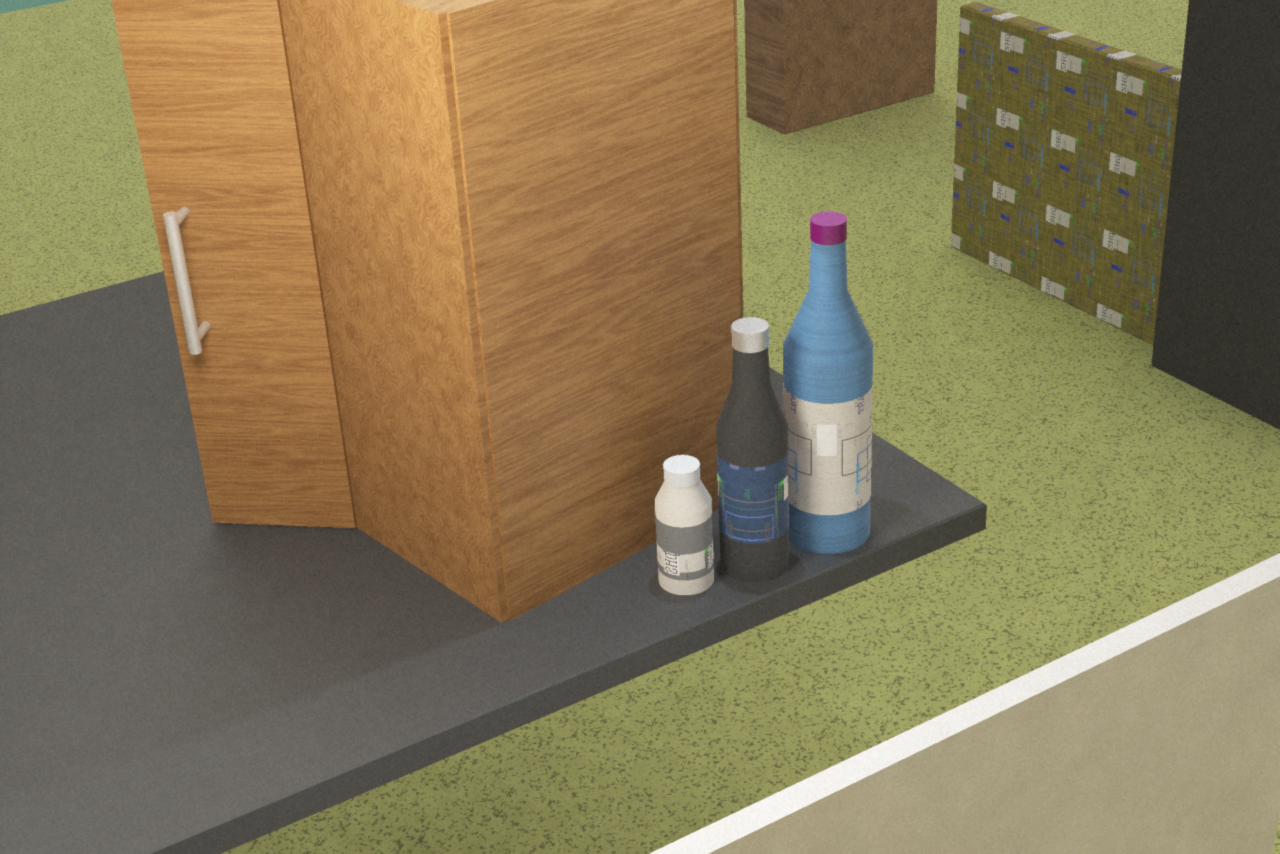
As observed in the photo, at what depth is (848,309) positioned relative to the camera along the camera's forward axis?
1504 mm

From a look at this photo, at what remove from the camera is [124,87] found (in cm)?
491.5

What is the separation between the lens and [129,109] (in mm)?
4756

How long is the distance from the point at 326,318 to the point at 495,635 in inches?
12.18

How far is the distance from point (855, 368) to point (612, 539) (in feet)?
0.853

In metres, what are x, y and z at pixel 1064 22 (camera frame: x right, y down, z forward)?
(1.170, -1.114, 5.016)

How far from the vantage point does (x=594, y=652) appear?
4.875 feet

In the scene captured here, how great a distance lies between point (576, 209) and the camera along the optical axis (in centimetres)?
141.9

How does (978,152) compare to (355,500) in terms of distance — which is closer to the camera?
(355,500)

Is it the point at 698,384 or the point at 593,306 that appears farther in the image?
the point at 698,384

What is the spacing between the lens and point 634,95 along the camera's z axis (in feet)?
4.658

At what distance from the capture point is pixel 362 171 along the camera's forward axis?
1427mm

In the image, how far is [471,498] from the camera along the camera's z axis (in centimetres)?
148.9

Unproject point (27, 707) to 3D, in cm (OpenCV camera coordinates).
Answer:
(-49.1, 22.5, 145.8)

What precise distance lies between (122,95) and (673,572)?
374.1 centimetres

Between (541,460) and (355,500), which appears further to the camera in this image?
(355,500)

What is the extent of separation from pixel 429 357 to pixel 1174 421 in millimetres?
1965
